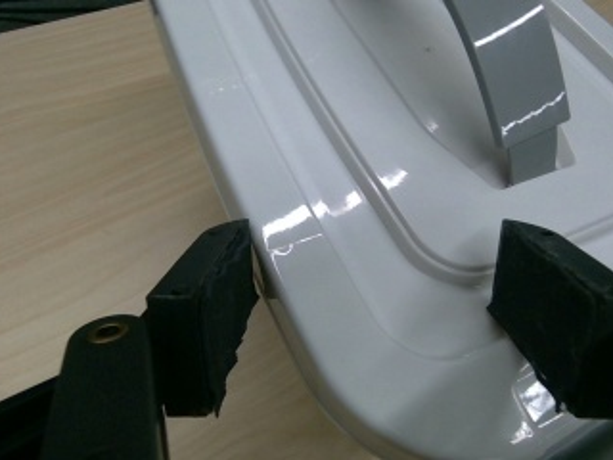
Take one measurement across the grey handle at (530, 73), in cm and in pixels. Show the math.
Real size ~ 2.6 cm
Edges: (481, 92), (560, 63)
Apparent size = sqrt((560 - 481)**2 + (92 - 63)**2) = 84 px
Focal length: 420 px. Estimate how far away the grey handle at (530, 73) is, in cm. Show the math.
Depth = focal length * real size / apparent size = 420 * 2.6 / 84 = 13.0 cm
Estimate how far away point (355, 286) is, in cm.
9.9
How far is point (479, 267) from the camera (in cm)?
11.2
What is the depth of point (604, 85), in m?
0.191
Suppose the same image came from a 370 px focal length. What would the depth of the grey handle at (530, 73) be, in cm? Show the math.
Depth = focal length * real size / apparent size = 370 * 2.6 / 84 = 11.5 cm
